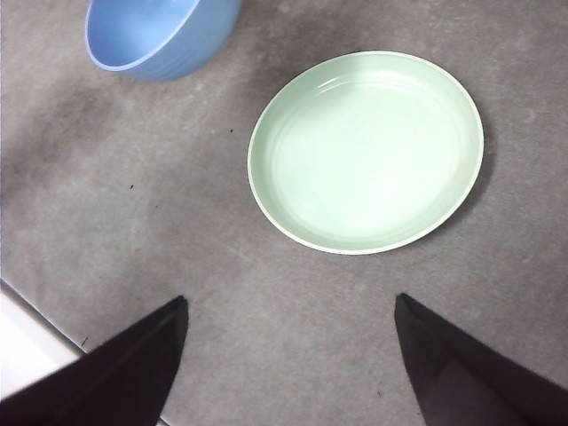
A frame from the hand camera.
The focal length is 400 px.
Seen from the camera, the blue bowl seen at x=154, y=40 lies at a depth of 36 cm.
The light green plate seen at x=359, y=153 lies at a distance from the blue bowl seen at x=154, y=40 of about 21 cm.
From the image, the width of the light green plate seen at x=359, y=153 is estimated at 20 cm.
